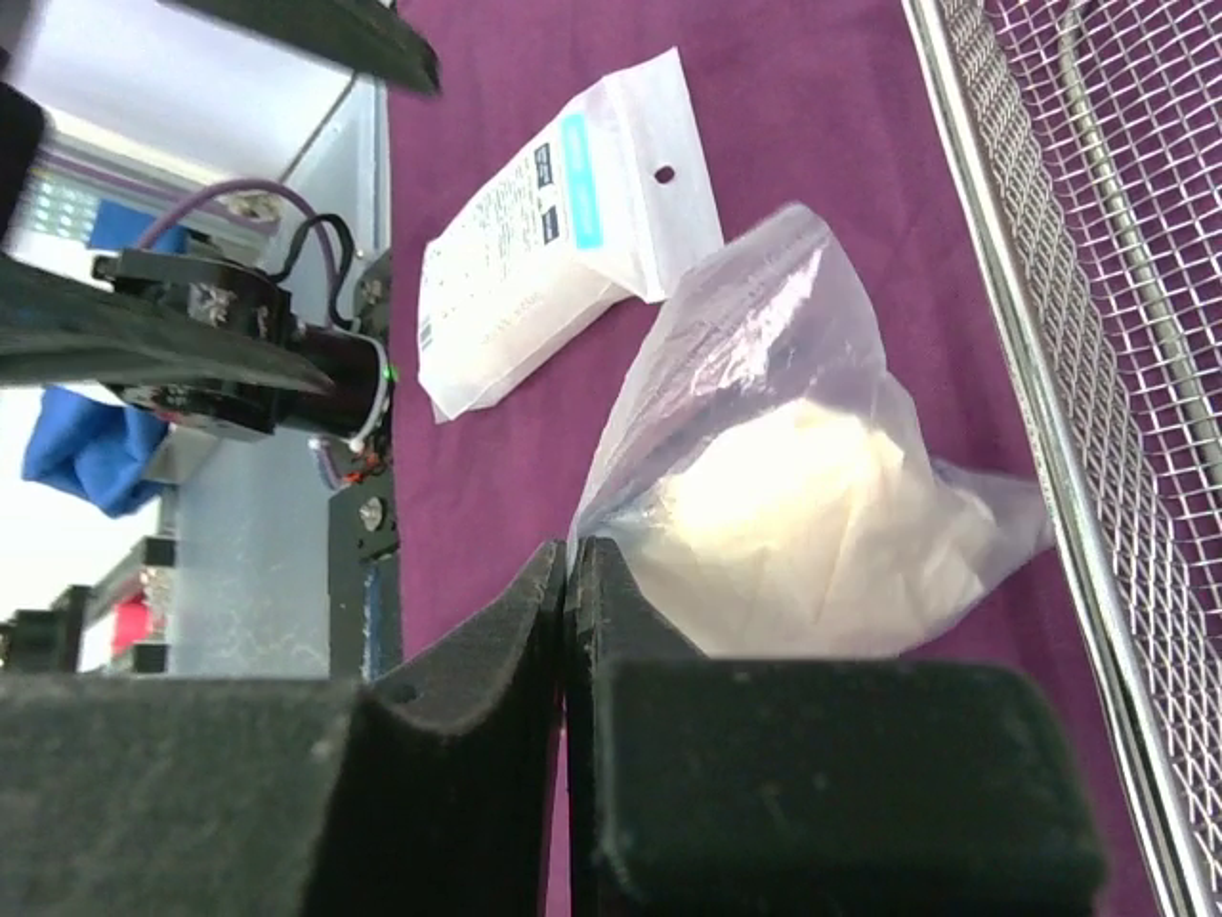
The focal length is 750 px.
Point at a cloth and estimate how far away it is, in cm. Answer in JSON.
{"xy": [90, 447], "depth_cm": 73.0}
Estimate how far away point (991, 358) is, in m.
0.199
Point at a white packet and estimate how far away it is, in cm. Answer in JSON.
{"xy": [596, 218], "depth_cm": 28.5}
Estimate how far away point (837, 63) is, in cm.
25.1
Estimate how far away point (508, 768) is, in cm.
6.8
